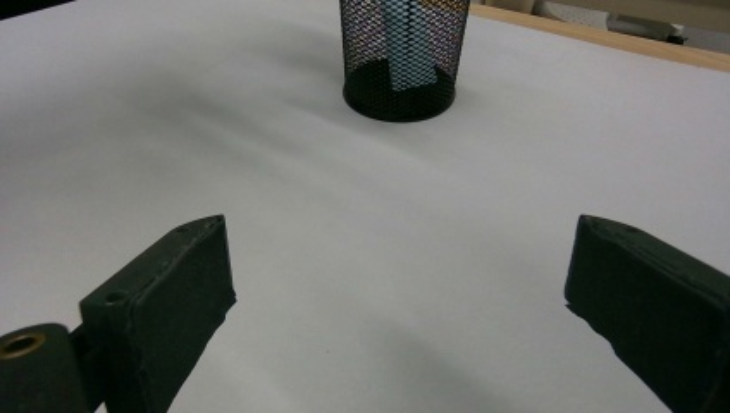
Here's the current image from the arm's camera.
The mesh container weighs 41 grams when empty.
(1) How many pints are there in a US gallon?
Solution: There are 8 pints in a US gallon.
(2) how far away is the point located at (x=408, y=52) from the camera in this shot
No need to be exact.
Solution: About 22 cm.
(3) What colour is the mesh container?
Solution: Black
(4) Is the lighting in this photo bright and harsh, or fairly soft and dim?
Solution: The lighting is fairly soft and dim, with faint blurry shadows on the surface.
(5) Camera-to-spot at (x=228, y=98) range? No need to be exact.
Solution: About 28 cm.
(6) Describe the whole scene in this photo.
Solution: Two gripper jaws reach in from the lower left and right over a plain, pale tabletop. Beyond them stands a mesh container with something flat inside it, and its top is cut off by the edge of the photo.
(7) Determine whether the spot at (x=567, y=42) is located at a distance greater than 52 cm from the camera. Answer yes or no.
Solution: No.
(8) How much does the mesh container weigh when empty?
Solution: 41 grams
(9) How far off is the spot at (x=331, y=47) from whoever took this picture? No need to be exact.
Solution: Somewhere near 34 cm.
